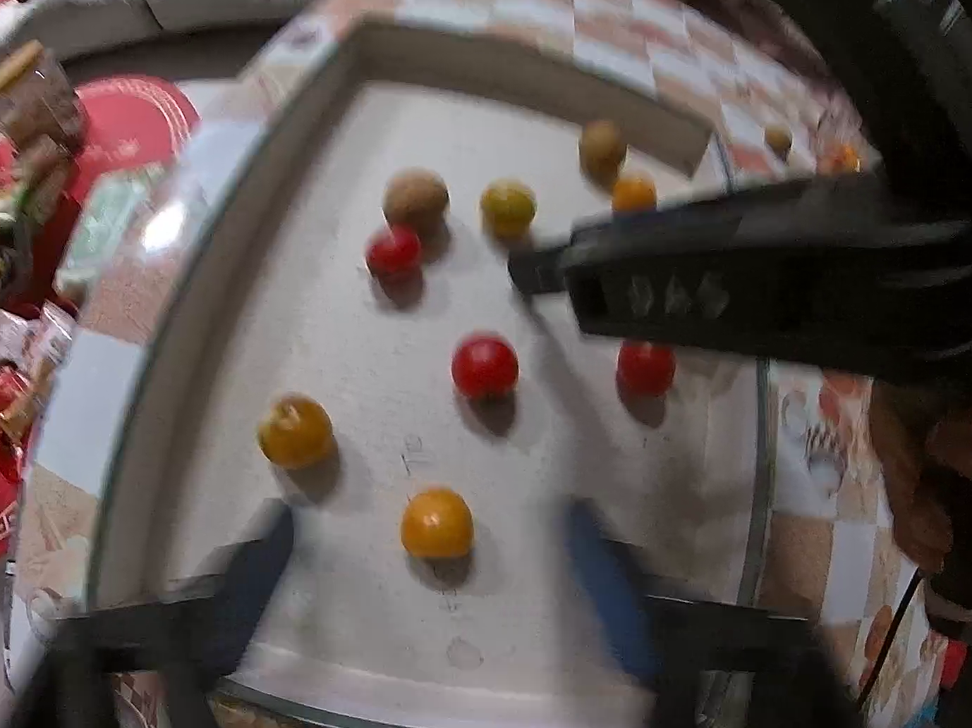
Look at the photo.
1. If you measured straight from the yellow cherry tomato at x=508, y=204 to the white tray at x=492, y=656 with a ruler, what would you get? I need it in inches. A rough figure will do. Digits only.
6
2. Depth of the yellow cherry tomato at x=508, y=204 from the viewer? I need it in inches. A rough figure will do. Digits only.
6
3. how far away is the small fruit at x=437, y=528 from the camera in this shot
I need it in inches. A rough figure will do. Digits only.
5
